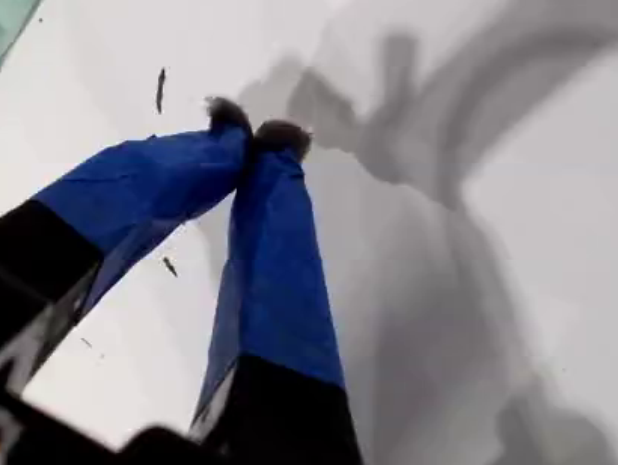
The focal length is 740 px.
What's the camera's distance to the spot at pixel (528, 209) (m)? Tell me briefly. The distance between the lens and the spot at pixel (528, 209) is 0.177 m.
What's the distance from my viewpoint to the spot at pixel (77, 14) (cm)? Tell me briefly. The spot at pixel (77, 14) is at a depth of 23.3 cm.
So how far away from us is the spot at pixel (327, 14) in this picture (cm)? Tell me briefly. From the viewpoint of this photo, the spot at pixel (327, 14) is 19.1 cm away.
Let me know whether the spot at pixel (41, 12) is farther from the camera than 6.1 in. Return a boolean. true
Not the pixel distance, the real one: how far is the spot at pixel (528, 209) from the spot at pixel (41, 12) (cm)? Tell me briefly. The spot at pixel (528, 209) and the spot at pixel (41, 12) are 16.9 cm apart.
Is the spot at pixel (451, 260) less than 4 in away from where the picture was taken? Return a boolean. false
